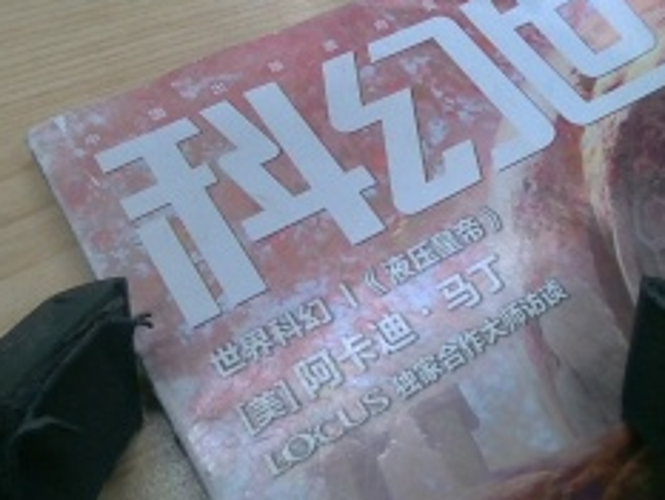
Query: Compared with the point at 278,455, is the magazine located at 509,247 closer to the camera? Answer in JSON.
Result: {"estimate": false}
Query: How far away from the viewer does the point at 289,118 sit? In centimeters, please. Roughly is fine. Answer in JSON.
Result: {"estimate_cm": 13}
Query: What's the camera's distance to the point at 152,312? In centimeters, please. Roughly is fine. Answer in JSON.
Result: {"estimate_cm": 10}
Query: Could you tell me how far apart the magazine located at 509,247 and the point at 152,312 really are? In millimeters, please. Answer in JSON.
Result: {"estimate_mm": 65}
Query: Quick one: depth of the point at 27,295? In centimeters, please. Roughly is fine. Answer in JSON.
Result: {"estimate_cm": 11}
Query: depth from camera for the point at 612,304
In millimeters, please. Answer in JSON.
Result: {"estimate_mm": 112}
